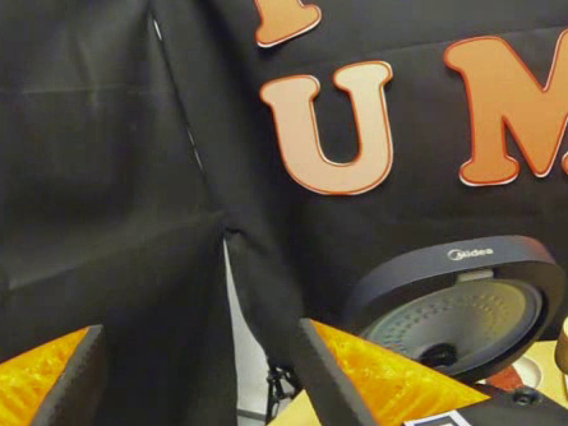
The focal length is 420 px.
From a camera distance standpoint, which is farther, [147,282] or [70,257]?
[147,282]

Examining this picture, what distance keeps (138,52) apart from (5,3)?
0.419 metres

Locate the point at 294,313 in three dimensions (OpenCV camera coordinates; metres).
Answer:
(0.041, 0.339, 1.192)

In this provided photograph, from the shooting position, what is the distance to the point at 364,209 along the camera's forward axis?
928 millimetres

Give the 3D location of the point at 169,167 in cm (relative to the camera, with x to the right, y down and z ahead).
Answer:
(-28.8, -12.8, 98.9)

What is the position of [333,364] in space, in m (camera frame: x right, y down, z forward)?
(0.019, 0.057, 0.127)

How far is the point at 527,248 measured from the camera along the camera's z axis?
0.308 meters

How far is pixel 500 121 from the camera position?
2.235ft

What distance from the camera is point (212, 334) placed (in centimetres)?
113.7

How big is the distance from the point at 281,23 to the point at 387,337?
0.810 metres

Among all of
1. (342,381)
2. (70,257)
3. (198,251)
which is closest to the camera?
(342,381)

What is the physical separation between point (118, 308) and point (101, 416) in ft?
1.033

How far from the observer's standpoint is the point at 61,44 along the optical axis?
702mm

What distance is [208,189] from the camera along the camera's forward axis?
1139mm

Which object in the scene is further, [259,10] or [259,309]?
[259,309]

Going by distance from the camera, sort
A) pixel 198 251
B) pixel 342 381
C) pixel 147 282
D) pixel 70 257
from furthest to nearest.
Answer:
pixel 198 251, pixel 147 282, pixel 70 257, pixel 342 381

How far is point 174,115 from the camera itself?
1041 mm

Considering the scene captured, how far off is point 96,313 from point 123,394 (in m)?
0.279

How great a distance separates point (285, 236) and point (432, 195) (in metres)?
0.461

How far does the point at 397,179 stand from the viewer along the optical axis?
33.25 inches

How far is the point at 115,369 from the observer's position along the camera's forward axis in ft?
2.517

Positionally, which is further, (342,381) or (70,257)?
(70,257)
